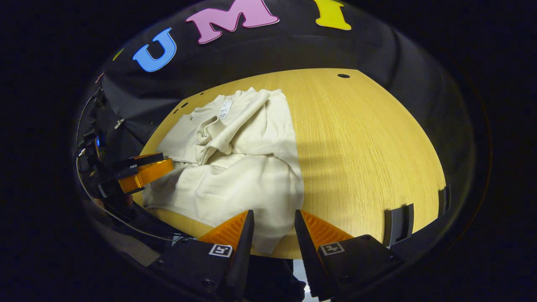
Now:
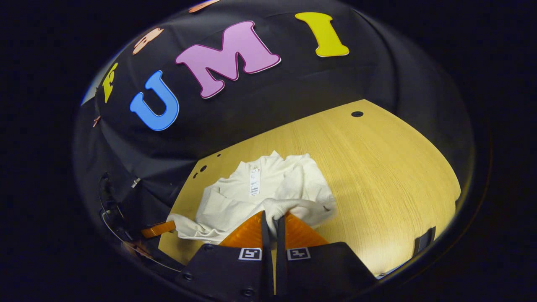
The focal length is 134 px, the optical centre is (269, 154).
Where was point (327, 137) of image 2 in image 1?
[304, 84]
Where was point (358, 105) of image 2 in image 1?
[349, 71]
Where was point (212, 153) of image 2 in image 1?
[196, 92]
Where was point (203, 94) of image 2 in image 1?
[200, 40]
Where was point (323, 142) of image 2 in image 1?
[298, 87]
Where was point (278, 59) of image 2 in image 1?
[277, 20]
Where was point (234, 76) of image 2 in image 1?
[232, 28]
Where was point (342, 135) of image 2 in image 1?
[318, 85]
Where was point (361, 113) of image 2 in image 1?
[348, 76]
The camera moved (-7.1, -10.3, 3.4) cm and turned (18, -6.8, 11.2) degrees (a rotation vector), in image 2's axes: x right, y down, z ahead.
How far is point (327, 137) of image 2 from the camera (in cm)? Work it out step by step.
Same point in image 1: (304, 84)
Lens distortion: too large to triangulate
Depth ≈ 44.3 cm
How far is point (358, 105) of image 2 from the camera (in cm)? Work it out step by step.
Same point in image 1: (349, 71)
Lens distortion: too large to triangulate
Depth ≈ 50.3 cm
